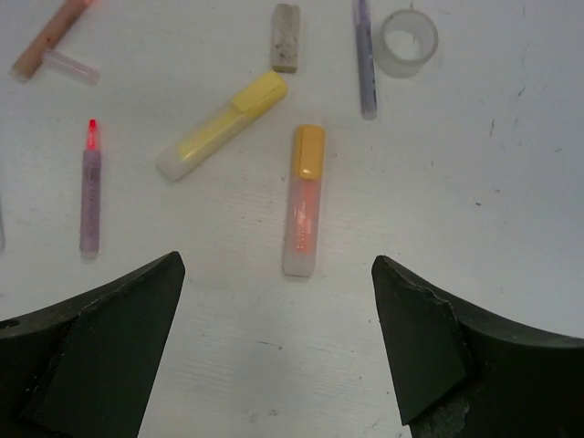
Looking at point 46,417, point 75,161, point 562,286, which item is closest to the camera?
point 46,417

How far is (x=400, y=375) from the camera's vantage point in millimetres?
117

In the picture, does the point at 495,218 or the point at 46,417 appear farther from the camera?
the point at 495,218

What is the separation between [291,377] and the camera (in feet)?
0.893

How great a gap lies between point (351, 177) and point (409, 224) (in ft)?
0.200

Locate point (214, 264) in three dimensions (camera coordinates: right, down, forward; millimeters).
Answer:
(-59, 30, 275)

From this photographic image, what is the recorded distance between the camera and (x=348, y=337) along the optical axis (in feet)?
0.916

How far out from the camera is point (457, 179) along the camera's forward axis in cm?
30.0

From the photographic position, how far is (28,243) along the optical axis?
0.264 metres

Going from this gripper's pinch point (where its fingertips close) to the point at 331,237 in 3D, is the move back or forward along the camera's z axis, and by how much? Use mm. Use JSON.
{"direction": "forward", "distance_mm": 136}

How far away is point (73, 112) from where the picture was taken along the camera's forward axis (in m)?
0.276

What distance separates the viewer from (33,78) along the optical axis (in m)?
0.275

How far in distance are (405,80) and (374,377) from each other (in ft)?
0.809

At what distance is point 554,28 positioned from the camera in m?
0.323

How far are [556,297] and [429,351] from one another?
10.97 inches

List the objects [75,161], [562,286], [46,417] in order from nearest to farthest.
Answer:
[46,417], [75,161], [562,286]

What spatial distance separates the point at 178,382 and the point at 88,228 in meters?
0.132

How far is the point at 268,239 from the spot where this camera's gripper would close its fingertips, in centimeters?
13.2

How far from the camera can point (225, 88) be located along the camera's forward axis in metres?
0.289

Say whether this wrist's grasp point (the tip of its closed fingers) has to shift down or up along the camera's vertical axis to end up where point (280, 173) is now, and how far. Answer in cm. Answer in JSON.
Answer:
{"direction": "up", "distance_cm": 5.7}

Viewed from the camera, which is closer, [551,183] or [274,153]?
[274,153]

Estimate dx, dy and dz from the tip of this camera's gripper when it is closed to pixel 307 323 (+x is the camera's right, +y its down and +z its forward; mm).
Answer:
(19, 60, 128)

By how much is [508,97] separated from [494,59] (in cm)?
3.6

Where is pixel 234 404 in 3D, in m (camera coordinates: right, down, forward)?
(-0.044, 0.135, 0.266)

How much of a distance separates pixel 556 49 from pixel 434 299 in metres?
0.350

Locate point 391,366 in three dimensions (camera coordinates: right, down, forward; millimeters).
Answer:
(35, 51, 127)

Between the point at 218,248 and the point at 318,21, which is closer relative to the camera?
the point at 218,248
